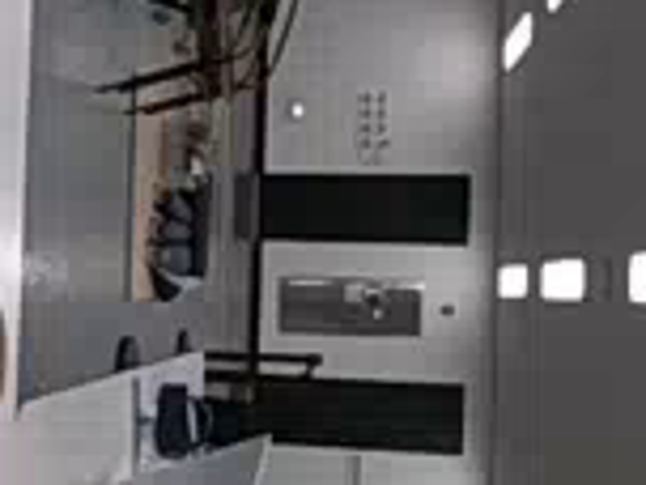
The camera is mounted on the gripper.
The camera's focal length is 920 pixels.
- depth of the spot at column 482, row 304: 1062 centimeters.
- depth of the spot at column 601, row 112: 683 centimeters.
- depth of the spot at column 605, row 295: 651 centimeters.
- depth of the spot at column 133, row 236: 455 centimeters.
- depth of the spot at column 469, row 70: 1060 centimeters.
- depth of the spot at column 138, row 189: 462 centimeters.
